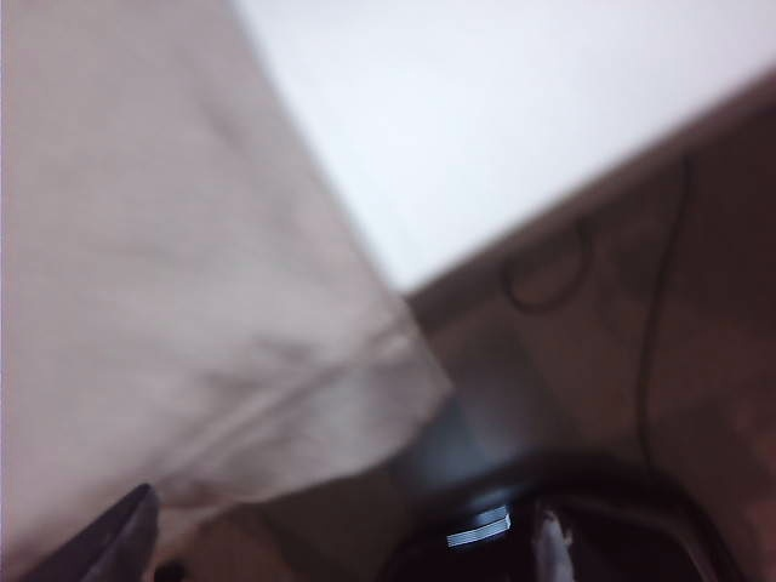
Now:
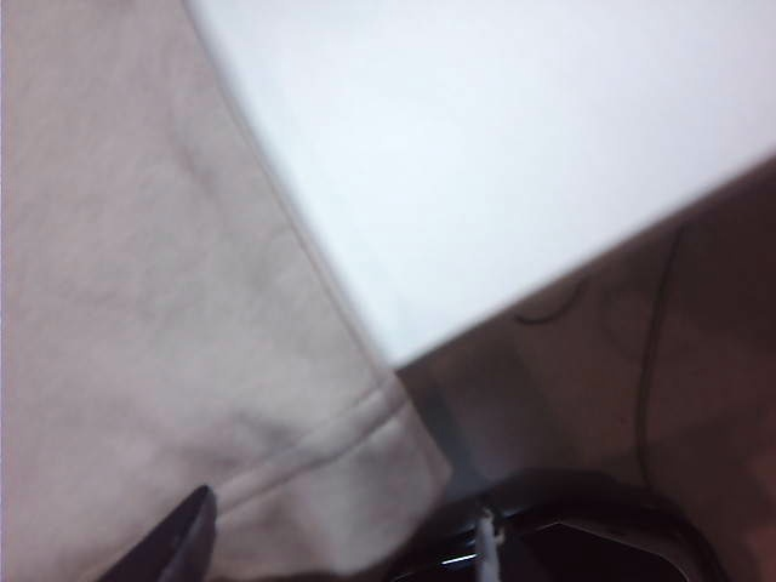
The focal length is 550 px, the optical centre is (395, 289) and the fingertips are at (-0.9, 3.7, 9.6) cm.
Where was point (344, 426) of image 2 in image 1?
[359, 342]
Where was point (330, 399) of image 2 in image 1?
[343, 317]
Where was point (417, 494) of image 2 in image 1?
[420, 400]
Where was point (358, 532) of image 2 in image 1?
[364, 434]
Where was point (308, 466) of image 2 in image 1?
[326, 381]
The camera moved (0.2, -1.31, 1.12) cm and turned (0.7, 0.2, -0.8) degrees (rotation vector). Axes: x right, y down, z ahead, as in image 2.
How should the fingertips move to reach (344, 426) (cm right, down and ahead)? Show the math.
Match in image 1: (359, 342)
Lens distortion: small
Corrected for the turn = (359, 342) rotated by (-0.7, -0.2, 0.8) degrees = (356, 348)
Parallax in y = 348 - 426 = -78 px
Pixels from centre = 348 - 289 = 59 px
Depth = (focal length * move down - pixels from centre * move ahead) / parallax = (550 * (-1.31) - 59 * 1.12) / (-78) = (-720.5 - 66.08) / (-78) = -786.58 / (-78) = 10.1 cm
Right of the camera = (x - centre x) * depth / focal length = (344 - 395) * 10.1 / 550 = -0.9 cm
Down from the camera = (y - centre y) * depth / focal length = (426 - 289) * 10.1 / 550 = 2.5 cm
Offset = (right, down, depth) - fingertips = (-0.9, 2.5, 10.1) - (-0.9, 3.7, 9.6) = (0.0, -1.2, 0.5) cm
Is that point where the fingertips would close? maybe
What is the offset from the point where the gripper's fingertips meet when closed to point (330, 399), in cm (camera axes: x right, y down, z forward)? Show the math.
Match in image 1: (343, 317)
Lens distortion: small
Corrected for the turn = (343, 317) rotated by (-0.7, -0.2, 0.8) degrees = (341, 323)
Parallax in y = 323 - 399 = -76 px
Pixels from centre = 323 - 289 = 34 px
Depth = (focal length * move down - pixels from centre * move ahead) / parallax = (550 * (-1.31) - 34 * 1.12) / (-76) = (-720.5 - 38.08) / (-76) = -758.58 / (-76) = 10.0 cm
Right of the camera = (x - centre x) * depth / focal length = (330 - 395) * 10.0 / 550 = -1.2 cm
Down from the camera = (y - centre y) * depth / focal length = (399 - 289) * 10.0 / 550 = 2.0 cm
Offset = (right, down, depth) - fingertips = (-1.2, 2.0, 10.0) - (-0.9, 3.7, 9.6) = (-0.3, -1.7, 0.4) cm
Is that point where the fingertips would close? maybe
